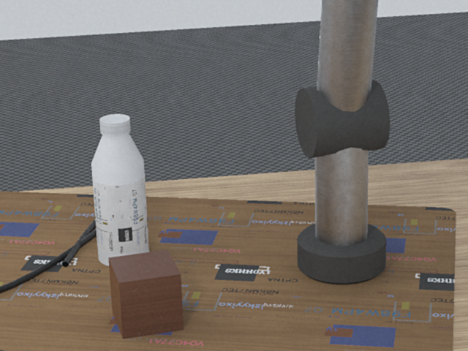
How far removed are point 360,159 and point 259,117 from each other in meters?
3.35

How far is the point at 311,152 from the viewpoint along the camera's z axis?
121.1 cm

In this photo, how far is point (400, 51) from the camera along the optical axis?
17.468 feet

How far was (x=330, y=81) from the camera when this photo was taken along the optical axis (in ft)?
3.88

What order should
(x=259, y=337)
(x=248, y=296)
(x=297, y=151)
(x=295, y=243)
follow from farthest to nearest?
(x=297, y=151) > (x=295, y=243) > (x=248, y=296) > (x=259, y=337)

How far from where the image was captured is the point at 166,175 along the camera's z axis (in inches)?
159.63

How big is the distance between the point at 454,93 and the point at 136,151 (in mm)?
3621

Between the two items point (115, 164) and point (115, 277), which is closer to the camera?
point (115, 277)

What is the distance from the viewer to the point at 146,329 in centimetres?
115.7

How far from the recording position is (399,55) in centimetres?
527.3

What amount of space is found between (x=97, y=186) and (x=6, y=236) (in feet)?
0.53

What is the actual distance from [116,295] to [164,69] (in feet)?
13.30

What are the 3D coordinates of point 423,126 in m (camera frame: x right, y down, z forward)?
(0.657, -0.168, 4.418)

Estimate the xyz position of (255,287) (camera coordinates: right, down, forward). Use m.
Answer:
(0.021, 0.109, 1.247)

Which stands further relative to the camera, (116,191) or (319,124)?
(116,191)

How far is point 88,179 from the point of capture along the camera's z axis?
4039mm

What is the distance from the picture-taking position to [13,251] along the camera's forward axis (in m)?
1.34
